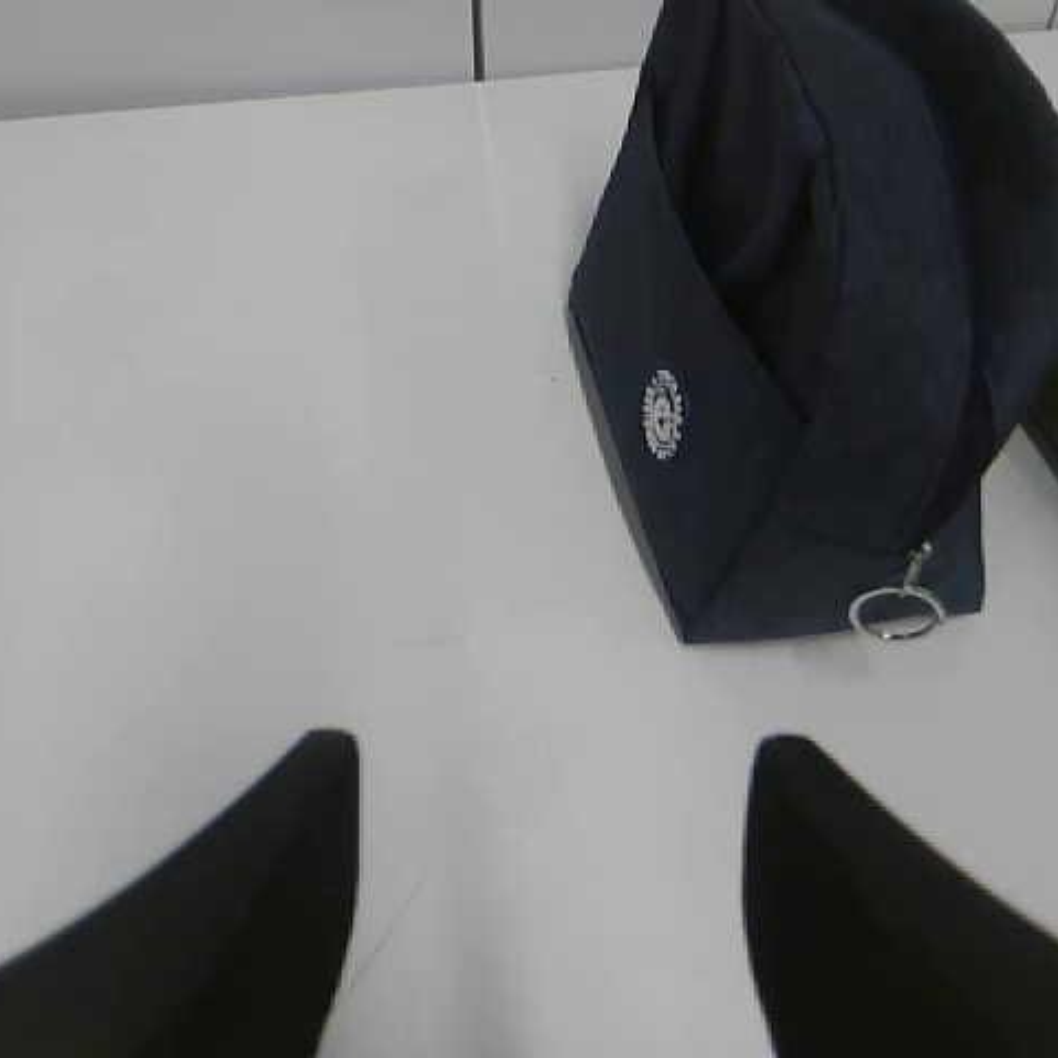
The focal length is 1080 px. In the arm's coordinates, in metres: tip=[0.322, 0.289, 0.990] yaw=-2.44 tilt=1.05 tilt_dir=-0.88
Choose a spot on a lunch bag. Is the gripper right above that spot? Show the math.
Lunch bag: pixel (818, 331)
Going straight down, the gripper lands: below the picture
Gap right in the picture ≈ 0.077 m
Gap up in the picture ≈ 0.181 m
Picture right, in the arm's axes = (cos(yaw), sin(yaw)) = (cos(-2.44), sin(-2.44)) = (-0.764, -0.645)
Picture up, in the arm's axes = (-sin(yaw), cos(yaw)) = (0.645, -0.764)
Move = gap right × picture right + gap up × picture up = 0.077 × (-0.764, -0.645) + 0.181 × (0.645, -0.764) = (0.058, -0.188) m
Goal = tip + move = (0.322, 0.289) + (0.058, -0.188) = (0.380, 0.101) m
Length of the move = √(0.058² + (-0.188)²) = 0.197 m
Lined up (within 0.02 m)? 0.197 ≥ 0.02, so no
